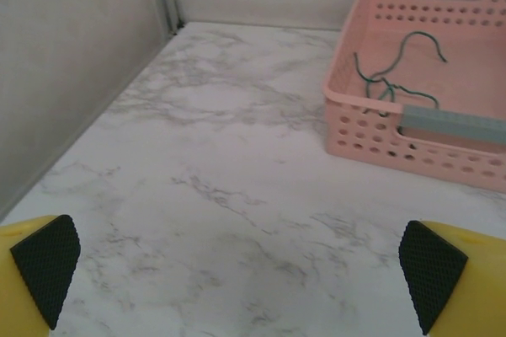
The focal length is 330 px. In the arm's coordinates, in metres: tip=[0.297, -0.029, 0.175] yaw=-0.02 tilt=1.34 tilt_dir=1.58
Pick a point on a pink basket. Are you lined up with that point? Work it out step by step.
Pink basket: at (455, 142)
Going straight down, the gripper lands: below the picture
Gap right in the picture ≈ 0.158 m
Gap up in the picture ≈ 0.136 m
Picture right, in the arm's axes = (cos(yaw), sin(yaw)) = (cos(-0.02), sin(-0.02)) = (1.000, -0.020)
Picture up, in the arm's axes = (-sin(yaw), cos(yaw)) = (0.020, 1.000)
Move = gap right × picture right + gap up × picture up = 0.158 × (1.000, -0.020) + 0.136 × (0.020, 1.000) = (0.161, 0.133) m
Goal = tip + move = (0.297, -0.029) + (0.161, 0.133) = (0.458, 0.104) m
Length of the move = √(0.161² + 0.133²) = 0.209 m
Lined up (within 0.02 m)? 0.209 ≥ 0.02, so no
